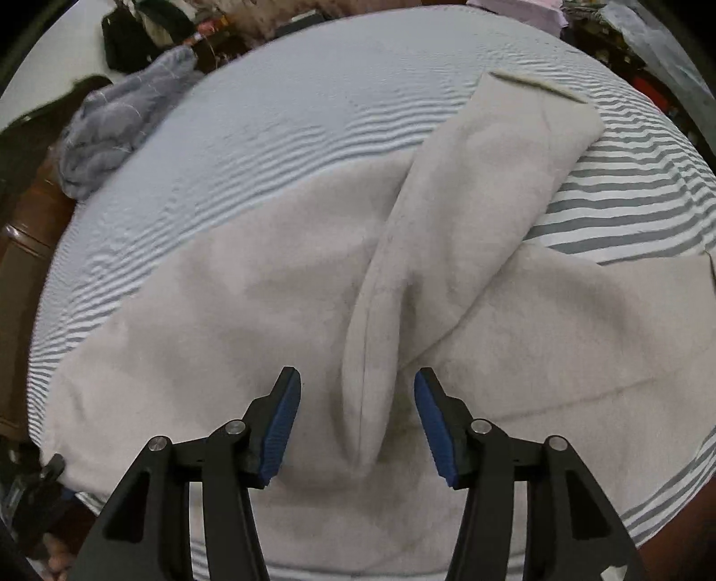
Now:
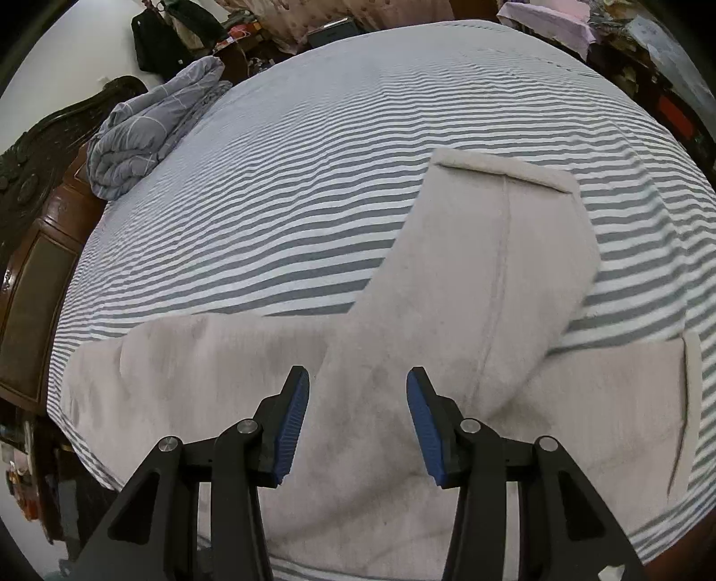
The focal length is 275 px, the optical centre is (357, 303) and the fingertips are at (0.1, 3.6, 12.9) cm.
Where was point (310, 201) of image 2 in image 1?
[347, 136]
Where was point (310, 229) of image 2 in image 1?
[356, 157]
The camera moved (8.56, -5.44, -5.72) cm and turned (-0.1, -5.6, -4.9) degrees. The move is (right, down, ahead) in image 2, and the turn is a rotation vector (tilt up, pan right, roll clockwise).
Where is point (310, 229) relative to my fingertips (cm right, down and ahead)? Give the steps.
Same point in image 1: (356, 157)
Lens distortion: noticeable, but triangulation still works here
With the camera's turn undone = (356, 157) rotated by (0.1, 5.6, 4.9) degrees = (396, 157)
Shift in x = 396 - 310 = 86 px
Pixels from centre = 396 - 357 = 39 px
Depth = (focal length * move right - pixels from centre * move ahead) / shift = (275 * 8.56 - 39 * (-5.72)) / 86 = (2354 - (-223.08)) / 86 = 2577.08 / 86 = 30.0 cm
Right of the camera ~ -5.3 cm
Down from the camera ~ -8.4 cm
From the fingertips = (right, down, depth) - fingertips = (-5.3, -8.4, 30.0) - (0.1, 3.6, 12.9) = (-5.4, -12.0, 17.1) cm
Would closing now pinch that exact spot? no
